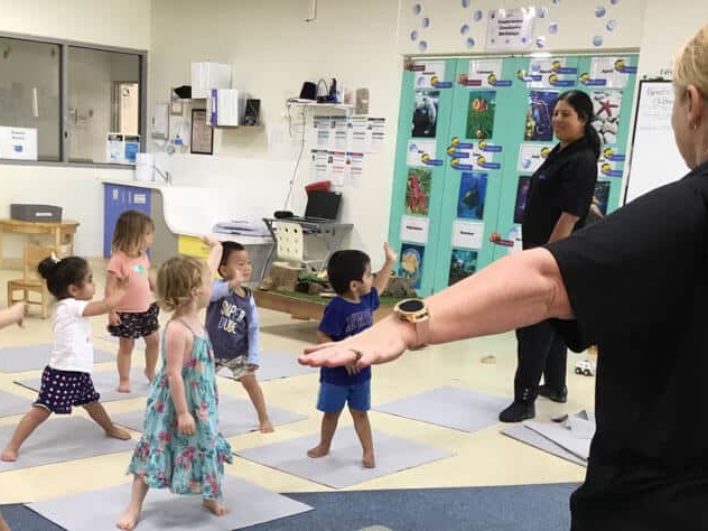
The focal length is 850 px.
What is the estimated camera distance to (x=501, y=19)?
722 centimetres

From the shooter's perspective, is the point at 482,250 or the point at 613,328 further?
the point at 482,250

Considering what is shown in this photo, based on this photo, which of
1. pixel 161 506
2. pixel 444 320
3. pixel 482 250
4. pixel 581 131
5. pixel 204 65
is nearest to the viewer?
pixel 444 320

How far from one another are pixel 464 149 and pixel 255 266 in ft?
7.67

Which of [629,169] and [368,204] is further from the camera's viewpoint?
[368,204]

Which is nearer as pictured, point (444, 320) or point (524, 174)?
point (444, 320)

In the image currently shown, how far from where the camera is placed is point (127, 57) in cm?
1010

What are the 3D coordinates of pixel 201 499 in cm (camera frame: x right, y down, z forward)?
(-60, 92, 331)

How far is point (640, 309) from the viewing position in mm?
1031

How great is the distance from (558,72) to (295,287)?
2738mm

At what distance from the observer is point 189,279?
307cm

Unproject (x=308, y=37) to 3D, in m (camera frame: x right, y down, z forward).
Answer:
(-0.46, -2.30, 8.57)

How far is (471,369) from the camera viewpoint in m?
5.94

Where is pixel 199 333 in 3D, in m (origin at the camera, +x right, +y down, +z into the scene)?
(-0.56, 0.25, 3.05)

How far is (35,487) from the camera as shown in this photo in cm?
331

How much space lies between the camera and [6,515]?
118 inches

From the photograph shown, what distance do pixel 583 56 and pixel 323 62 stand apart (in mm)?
2649

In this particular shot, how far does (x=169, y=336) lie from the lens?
2.94 m

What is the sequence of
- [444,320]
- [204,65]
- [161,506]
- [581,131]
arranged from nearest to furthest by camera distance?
1. [444,320]
2. [161,506]
3. [581,131]
4. [204,65]

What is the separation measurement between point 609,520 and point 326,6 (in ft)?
25.6

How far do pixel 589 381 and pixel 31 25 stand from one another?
6.99 meters

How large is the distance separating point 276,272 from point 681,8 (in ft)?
11.6

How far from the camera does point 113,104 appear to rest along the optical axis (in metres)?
10.2
